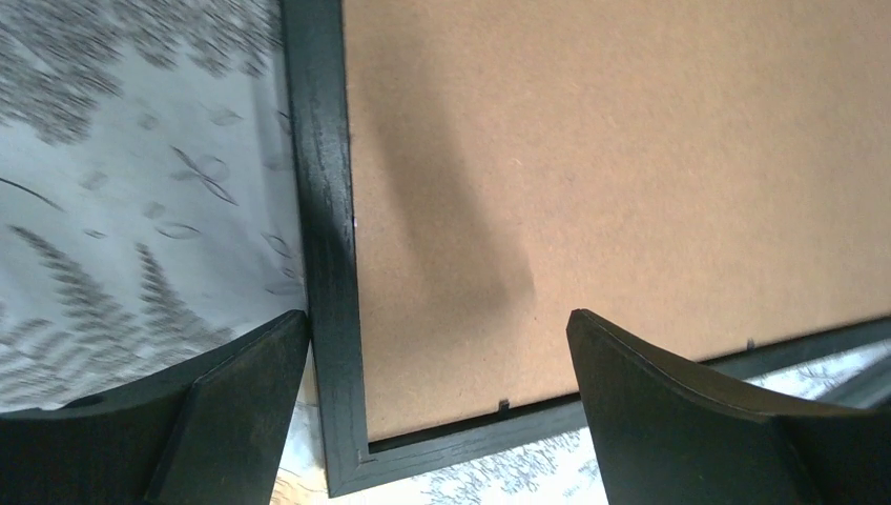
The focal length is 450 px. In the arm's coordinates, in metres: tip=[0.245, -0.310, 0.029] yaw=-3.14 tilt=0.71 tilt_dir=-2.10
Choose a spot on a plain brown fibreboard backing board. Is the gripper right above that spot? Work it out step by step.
Plain brown fibreboard backing board: pixel (620, 153)
Where the gripper would land: (424, 298)
Gap right in the picture ≈ 0.081 m
Gap up in the picture ≈ 0.050 m
Picture right, in the arm's axes = (cos(yaw), sin(yaw)) = (cos(-3.14), sin(-3.14)) = (-1.000, -0.002)
Picture up, in the arm's axes = (-sin(yaw), cos(yaw)) = (0.002, -1.000)
Move = gap right × picture right + gap up × picture up = 0.081 × (-1.000, -0.002) + 0.050 × (0.002, -1.000) = (-0.081, -0.050) m
New position = tip + move = (0.245, -0.310) + (-0.081, -0.050) = (0.164, -0.360) m
Distance to move = √((-0.081)² + (-0.050)²) = 0.095 m
Lined up (within 0.02 m)? 0.095 ≥ 0.02, so no
